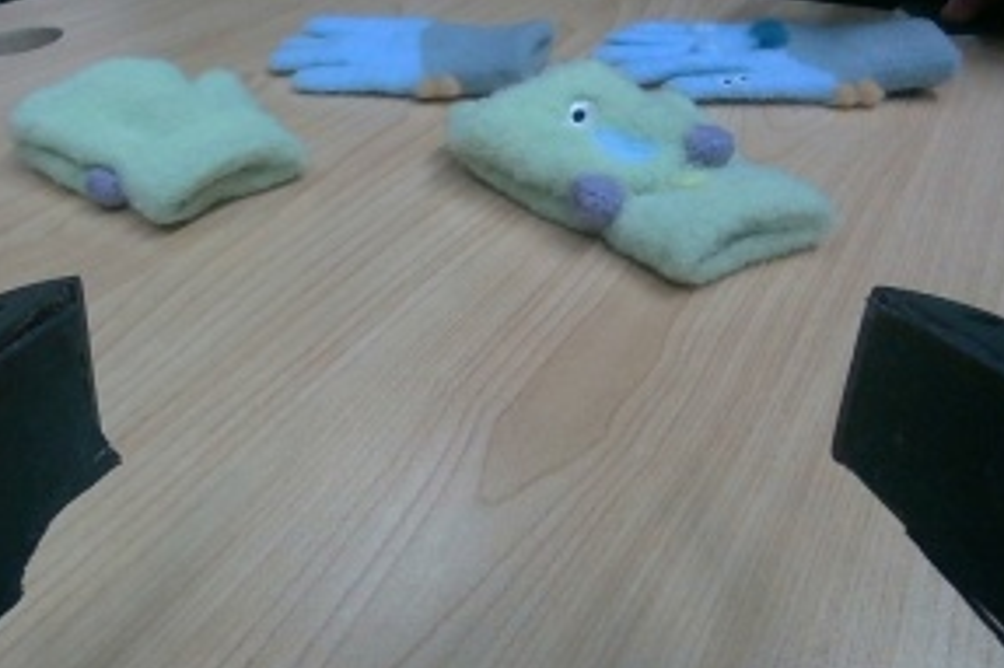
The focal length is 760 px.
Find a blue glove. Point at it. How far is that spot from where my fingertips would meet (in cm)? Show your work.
Where the fingertips would meet: at (464, 327), depth: about 11.2 cm
Blue glove: at (355, 54), depth: about 34.7 cm
Forward = object depth - fingertip depth = 34.7 - 11.2 = 23.5 cm
Right of the fingertips: about -2.7 cm
Down from the fingertips: about -11.1 cm
Distance = sqrt(forward^2 + right^2 + down^2) = sqrt(23.5^2 + (-2.7)^2 + (-11.1)^2) = 26.1 cm
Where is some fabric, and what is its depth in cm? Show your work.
Position in the image: (152, 138)
Opposite edges: (15, 141), (299, 141)
Span in pixels = 299 - 15 = 284 px
Actual span: about 10.7 cm
Distance from the camera = focal length * actual span / span in pixels = 760 * 10.7 / 284 = 28.6 cm
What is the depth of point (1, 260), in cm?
24.1
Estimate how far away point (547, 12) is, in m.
0.405
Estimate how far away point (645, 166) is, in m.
0.221
